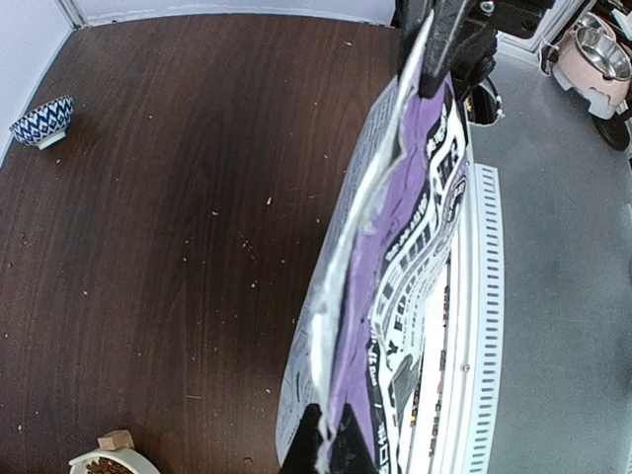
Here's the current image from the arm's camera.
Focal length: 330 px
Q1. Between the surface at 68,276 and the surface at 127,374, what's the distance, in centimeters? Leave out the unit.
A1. 15.8

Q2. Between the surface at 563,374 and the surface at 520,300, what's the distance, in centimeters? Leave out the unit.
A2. 13.6

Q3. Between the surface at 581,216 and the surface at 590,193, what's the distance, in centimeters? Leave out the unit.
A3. 6.1

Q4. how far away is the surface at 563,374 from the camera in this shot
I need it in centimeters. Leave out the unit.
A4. 36.6

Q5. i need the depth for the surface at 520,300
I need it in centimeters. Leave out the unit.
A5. 38.8

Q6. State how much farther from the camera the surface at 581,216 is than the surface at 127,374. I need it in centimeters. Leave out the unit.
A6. 9.4

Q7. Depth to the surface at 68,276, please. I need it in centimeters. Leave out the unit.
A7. 35.7

